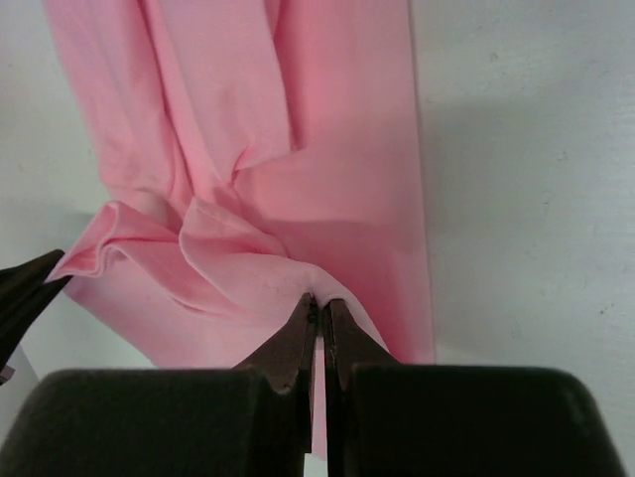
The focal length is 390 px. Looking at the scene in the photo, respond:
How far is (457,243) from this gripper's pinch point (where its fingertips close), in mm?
67

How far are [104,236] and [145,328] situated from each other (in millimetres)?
71

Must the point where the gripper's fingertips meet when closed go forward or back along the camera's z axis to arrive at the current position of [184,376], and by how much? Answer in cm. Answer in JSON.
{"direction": "back", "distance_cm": 11.3}

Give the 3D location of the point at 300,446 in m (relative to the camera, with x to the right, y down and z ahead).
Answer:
(-0.003, 0.033, 0.064)

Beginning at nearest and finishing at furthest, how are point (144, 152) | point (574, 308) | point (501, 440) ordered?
point (501, 440), point (574, 308), point (144, 152)

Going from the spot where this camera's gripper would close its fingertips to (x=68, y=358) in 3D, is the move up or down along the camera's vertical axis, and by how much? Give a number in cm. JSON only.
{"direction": "down", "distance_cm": 12.3}

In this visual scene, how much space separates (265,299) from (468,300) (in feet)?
0.292

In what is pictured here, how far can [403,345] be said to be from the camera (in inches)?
7.78

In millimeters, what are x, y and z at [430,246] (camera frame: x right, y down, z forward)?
(48, 1, 172)

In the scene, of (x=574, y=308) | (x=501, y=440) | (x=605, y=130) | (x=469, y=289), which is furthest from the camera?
(x=469, y=289)

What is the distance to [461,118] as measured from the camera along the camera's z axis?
0.144 m

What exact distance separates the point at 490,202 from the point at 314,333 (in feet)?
0.288

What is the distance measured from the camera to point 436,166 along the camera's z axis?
0.156 metres

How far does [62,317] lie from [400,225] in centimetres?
45.6

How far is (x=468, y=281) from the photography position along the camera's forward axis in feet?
0.552

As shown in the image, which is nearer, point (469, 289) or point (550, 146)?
point (550, 146)

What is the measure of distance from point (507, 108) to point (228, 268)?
0.132 metres

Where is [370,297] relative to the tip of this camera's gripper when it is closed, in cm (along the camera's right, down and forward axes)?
(2.7, 0.3, 4.8)

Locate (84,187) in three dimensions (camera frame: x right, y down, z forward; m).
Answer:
(-0.186, -0.046, 0.310)

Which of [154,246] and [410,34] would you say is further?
[154,246]

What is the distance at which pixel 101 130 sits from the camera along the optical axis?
24.9cm

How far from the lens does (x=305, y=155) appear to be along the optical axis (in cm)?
18.6

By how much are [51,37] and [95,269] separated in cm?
16.6

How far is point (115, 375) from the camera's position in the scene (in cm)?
3.6

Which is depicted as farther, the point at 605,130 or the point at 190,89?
the point at 190,89

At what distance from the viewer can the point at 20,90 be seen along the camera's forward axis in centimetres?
30.5

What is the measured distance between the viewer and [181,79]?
205 mm
